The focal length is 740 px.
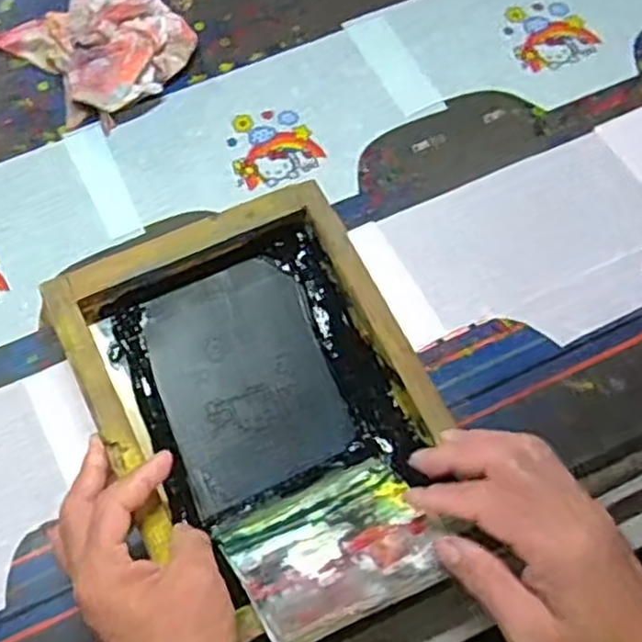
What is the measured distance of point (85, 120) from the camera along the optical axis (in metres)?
0.633

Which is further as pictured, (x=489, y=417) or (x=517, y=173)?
(x=517, y=173)

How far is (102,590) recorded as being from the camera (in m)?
0.399

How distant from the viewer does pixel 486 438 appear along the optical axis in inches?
18.54

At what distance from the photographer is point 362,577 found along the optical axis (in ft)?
1.505

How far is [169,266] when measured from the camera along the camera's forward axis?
542 millimetres

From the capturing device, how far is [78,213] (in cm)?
59.7

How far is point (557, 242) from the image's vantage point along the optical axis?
64.5 centimetres

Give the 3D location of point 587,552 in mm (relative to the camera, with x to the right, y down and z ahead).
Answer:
(134, 121, 425)

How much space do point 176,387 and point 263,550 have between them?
131mm

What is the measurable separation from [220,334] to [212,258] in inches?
2.31

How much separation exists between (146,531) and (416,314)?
276 millimetres

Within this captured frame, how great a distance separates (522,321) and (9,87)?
19.42 inches

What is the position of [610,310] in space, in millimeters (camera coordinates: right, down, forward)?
(218, -10, 626)

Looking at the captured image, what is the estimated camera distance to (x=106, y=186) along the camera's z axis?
2.001 feet

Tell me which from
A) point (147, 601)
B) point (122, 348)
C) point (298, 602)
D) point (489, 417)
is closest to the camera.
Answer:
point (147, 601)

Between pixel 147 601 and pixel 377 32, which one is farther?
pixel 377 32

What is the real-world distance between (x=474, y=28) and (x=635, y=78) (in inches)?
5.78

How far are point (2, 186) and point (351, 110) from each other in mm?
320

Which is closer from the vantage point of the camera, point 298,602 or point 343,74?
point 298,602

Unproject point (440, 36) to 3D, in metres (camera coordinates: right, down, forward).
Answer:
(0.107, -0.270, 0.717)

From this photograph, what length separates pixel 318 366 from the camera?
0.562m

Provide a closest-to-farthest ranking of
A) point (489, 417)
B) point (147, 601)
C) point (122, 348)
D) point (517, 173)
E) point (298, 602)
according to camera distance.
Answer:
point (147, 601)
point (298, 602)
point (122, 348)
point (489, 417)
point (517, 173)
